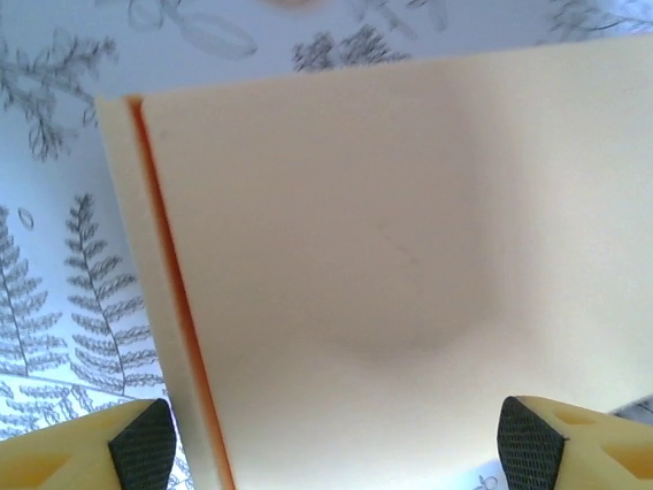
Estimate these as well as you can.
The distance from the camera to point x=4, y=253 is 0.115 m.
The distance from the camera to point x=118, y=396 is 0.127 m.
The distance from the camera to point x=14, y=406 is 0.119 m.
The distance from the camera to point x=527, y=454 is 0.081 m.
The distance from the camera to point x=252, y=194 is 0.092 m.
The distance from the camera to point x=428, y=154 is 0.101 m.
